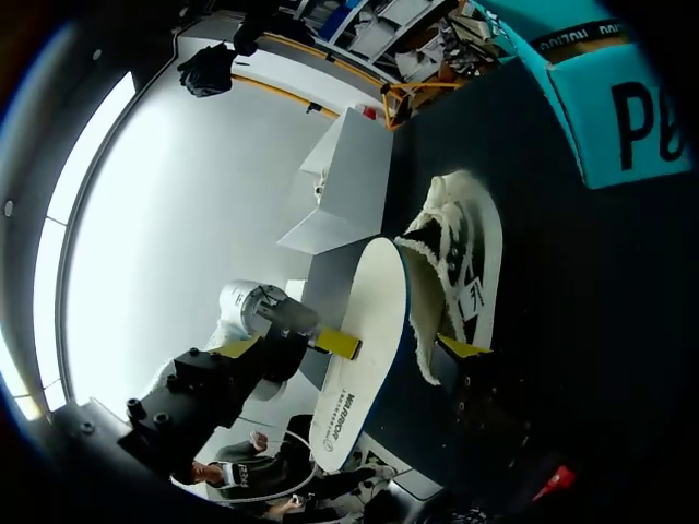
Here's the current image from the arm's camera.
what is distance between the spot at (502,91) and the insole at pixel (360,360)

44.6 centimeters.

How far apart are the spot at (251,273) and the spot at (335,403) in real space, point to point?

145.2 centimeters.

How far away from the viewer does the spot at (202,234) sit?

131.0 centimeters.

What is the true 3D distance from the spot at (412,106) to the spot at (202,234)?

205.1 centimeters.

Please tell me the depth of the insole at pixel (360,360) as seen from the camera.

18.7 centimeters.

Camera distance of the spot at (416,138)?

43.6 centimeters.

